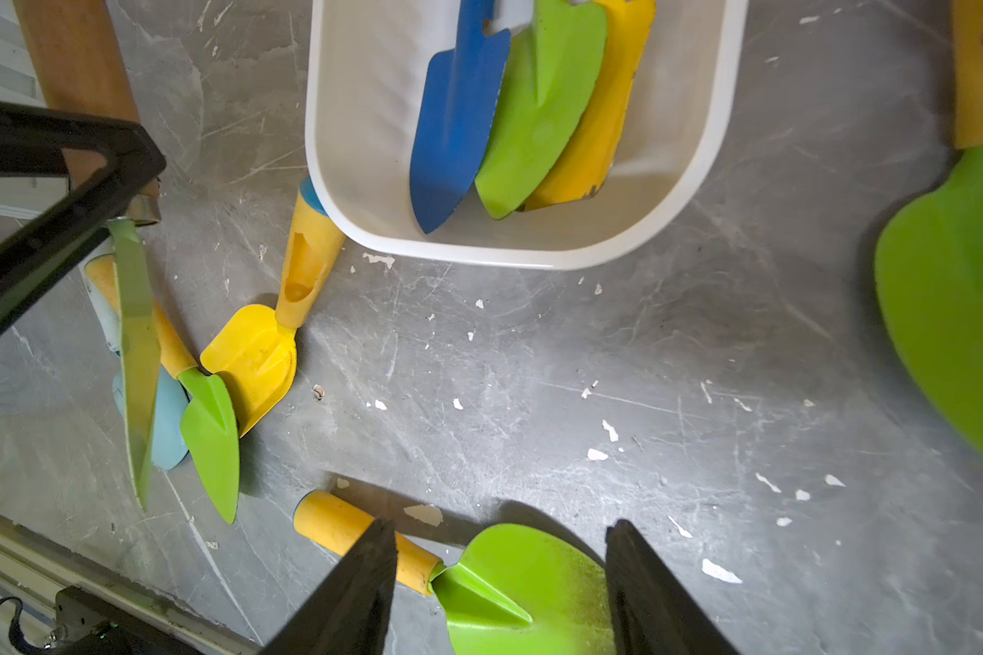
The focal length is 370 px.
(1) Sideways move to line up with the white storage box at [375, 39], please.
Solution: 5.8 centimeters to the left
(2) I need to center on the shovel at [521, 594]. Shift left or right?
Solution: right
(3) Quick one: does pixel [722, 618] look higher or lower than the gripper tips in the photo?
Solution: lower
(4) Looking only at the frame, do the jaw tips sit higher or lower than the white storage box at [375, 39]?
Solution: lower
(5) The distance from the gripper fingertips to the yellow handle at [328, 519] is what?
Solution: 16.7 centimeters
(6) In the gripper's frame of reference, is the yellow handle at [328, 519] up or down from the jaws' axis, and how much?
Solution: 10.5 centimeters down
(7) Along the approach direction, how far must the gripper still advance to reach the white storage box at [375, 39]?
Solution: 16.0 centimeters
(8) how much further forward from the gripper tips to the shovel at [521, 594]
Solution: 4.5 centimeters
